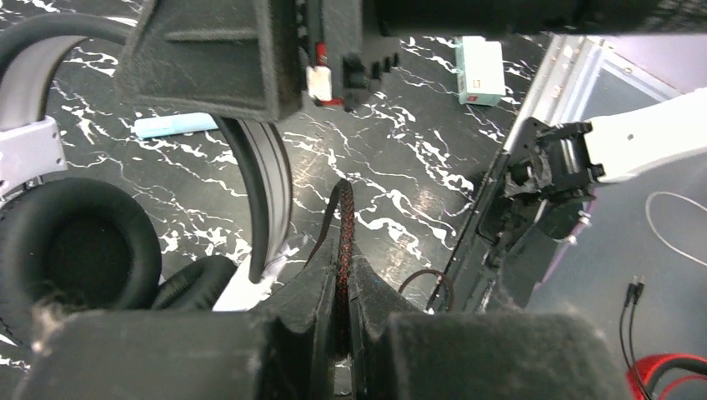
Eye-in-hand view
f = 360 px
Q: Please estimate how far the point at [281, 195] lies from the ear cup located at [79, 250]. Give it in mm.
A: 134
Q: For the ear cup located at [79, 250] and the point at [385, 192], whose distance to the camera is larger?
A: point at [385, 192]
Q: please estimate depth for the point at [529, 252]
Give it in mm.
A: 498
